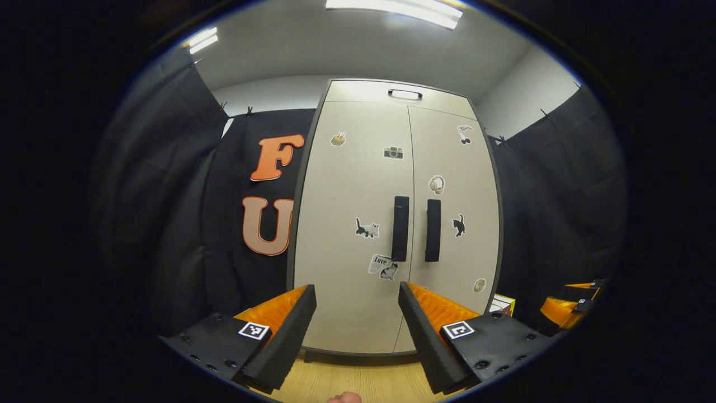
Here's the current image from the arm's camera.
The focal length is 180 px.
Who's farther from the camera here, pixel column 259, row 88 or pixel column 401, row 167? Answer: Pixel column 259, row 88 is the farther one.
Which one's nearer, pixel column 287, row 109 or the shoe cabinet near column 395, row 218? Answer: It's the shoe cabinet near column 395, row 218.
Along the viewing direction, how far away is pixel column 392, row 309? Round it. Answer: It's roughly 33 centimetres from the lens.
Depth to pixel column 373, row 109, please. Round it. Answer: About 45 centimetres from the camera.
